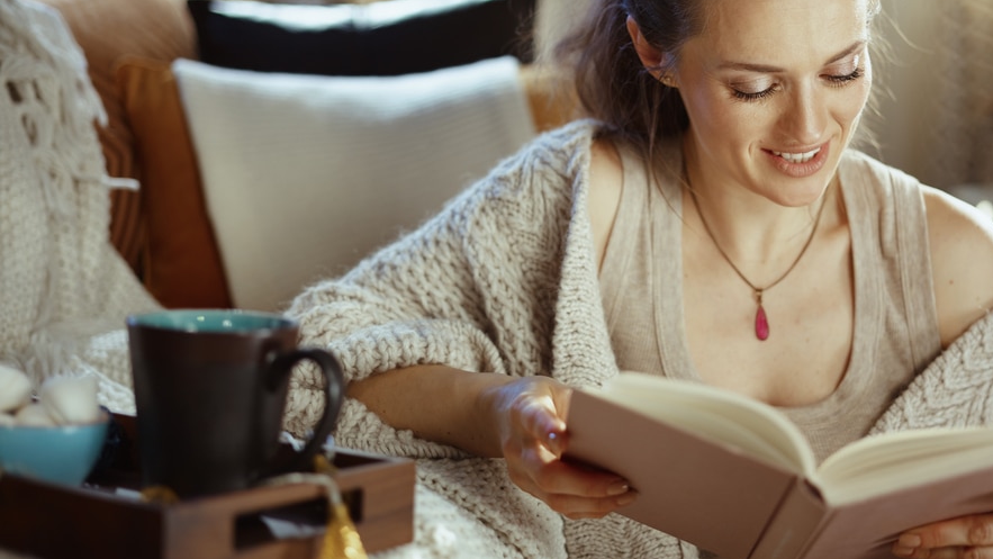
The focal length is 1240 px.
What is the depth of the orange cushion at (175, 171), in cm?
164.6
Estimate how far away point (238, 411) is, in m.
0.723
